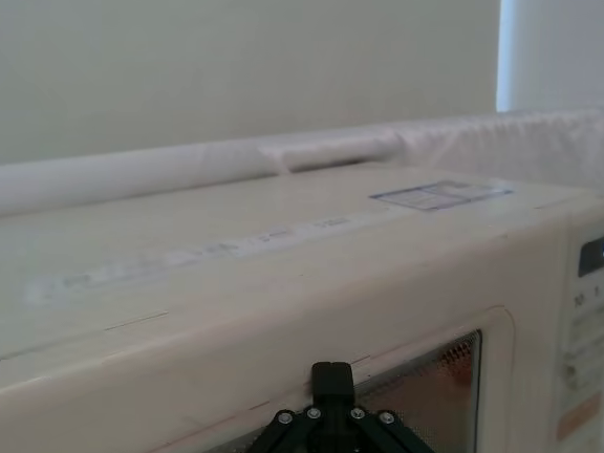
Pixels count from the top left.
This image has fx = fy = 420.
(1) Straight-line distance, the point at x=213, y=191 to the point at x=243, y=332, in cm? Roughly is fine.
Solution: 27 cm
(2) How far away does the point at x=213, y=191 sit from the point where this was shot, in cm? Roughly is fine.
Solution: 40 cm
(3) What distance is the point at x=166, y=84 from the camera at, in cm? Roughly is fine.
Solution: 48 cm
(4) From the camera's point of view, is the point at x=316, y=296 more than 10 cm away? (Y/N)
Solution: Y
